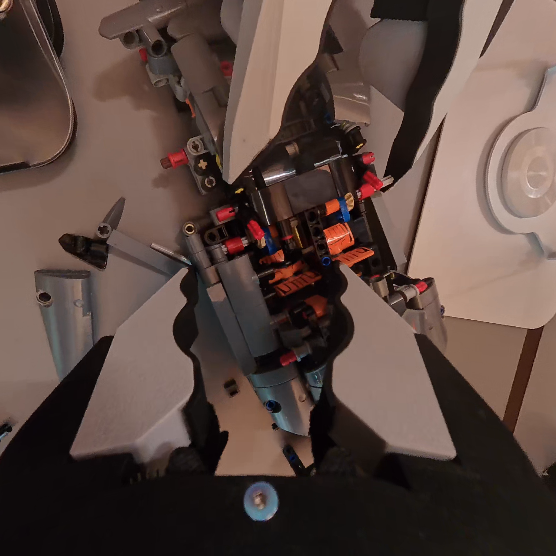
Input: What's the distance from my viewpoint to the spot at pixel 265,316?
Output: 14.1 cm
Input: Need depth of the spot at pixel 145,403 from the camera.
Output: 6.6 cm
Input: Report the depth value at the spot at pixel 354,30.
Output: 18.5 cm
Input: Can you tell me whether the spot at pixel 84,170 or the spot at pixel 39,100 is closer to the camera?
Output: the spot at pixel 39,100
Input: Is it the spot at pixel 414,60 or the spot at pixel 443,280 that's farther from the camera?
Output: the spot at pixel 443,280
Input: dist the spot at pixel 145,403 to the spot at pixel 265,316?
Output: 7.9 cm
